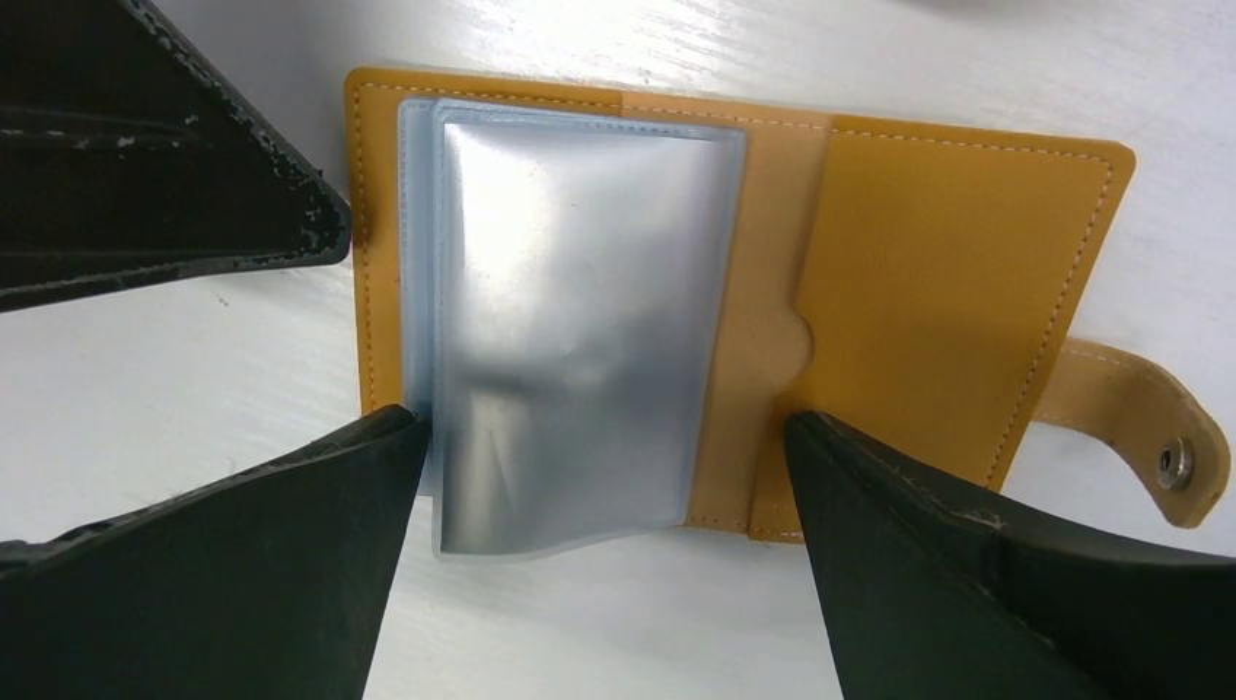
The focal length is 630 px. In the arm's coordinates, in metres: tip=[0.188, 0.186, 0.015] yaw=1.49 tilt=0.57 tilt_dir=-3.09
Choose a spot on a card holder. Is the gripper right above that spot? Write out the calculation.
Card holder: pixel (577, 222)
Spot straight below the gripper: (602, 424)
Gap right in the picture ≈ -0.005 m
Gap up in the picture ≈ 0.049 m
Picture right, in the arm's axes = (cos(yaw), sin(yaw)) = (cos(1.49), sin(1.49)) = (0.081, 0.997)
Picture up, in the arm's axes = (-sin(yaw), cos(yaw)) = (-0.997, 0.081)
Move = gap right × picture right + gap up × picture up = -0.005 × (0.081, 0.997) + 0.049 × (-0.997, 0.081) = (-0.049, -0.001) m
Goal = tip + move = (0.188, 0.186) + (-0.049, -0.001) = (0.139, 0.185) m
Length of the move = √((-0.049)² + (-0.001)²) = 0.049 m
Lined up (within 0.02 m)? 0.049 ≥ 0.02, so no
